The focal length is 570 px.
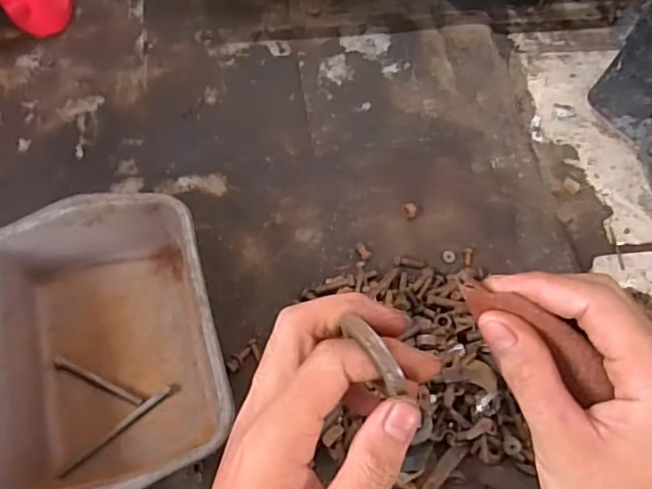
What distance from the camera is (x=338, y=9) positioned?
3.392 feet

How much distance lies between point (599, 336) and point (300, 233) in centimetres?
65.7

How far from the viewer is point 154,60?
3.177 feet

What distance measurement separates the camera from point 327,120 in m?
0.938

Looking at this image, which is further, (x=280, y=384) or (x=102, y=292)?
(x=102, y=292)

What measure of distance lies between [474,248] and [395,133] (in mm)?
234

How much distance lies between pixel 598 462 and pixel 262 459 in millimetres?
123

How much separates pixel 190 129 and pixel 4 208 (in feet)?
0.978

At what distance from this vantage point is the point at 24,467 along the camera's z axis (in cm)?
66.0

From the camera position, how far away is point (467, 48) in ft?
3.263

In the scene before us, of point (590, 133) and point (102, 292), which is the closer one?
point (102, 292)

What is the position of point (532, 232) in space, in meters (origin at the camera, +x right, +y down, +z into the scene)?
(0.312, -0.019, 0.852)

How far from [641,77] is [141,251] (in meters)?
0.805

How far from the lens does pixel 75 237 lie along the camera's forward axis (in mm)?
751

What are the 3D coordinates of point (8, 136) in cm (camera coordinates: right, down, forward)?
(-49.7, -17.1, 90.1)

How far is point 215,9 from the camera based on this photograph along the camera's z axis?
3.340 ft

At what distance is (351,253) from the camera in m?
0.843

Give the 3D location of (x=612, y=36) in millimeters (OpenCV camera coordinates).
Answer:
(534, -389, 1035)

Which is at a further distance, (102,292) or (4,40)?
(4,40)

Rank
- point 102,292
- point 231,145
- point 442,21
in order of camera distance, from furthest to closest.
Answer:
point 442,21 → point 231,145 → point 102,292

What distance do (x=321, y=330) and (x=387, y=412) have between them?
0.044 metres

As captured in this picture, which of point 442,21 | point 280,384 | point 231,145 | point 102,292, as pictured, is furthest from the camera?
point 442,21

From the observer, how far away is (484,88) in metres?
0.964
